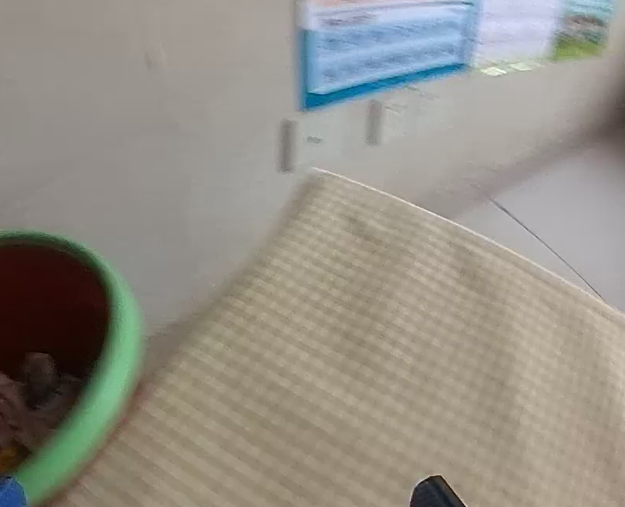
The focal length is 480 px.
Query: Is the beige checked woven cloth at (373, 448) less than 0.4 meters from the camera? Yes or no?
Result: yes
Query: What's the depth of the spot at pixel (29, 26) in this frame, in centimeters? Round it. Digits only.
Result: 35
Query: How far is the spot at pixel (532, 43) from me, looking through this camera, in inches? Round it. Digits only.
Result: 37
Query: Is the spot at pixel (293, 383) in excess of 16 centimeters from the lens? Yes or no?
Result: yes
